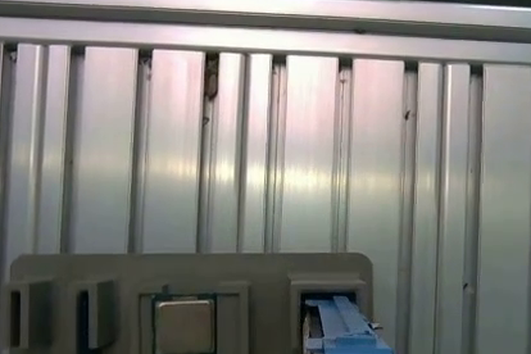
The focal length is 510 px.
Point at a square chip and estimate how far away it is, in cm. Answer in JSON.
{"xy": [180, 327], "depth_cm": 28.0}
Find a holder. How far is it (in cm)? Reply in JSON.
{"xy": [234, 346], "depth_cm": 28.3}
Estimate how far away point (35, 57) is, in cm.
29.9
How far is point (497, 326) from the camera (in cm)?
30.3
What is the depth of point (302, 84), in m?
0.304
